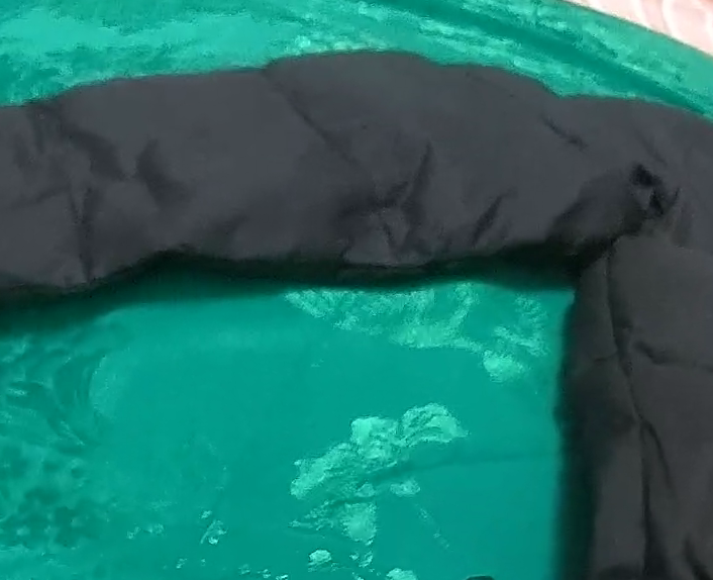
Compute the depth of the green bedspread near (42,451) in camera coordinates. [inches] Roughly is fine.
6 in.
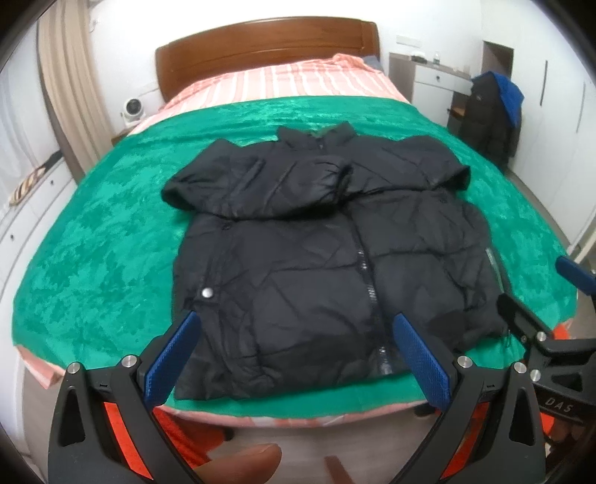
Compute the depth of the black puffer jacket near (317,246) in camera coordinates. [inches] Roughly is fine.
12 in.
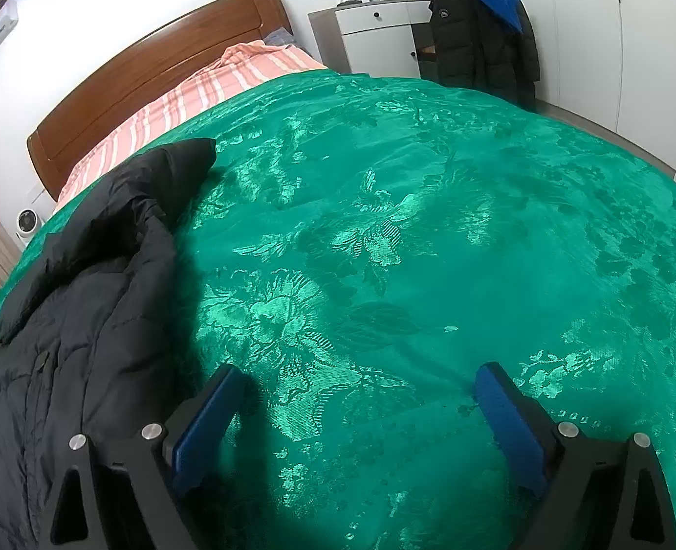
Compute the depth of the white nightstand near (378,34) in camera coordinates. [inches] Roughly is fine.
48 in.
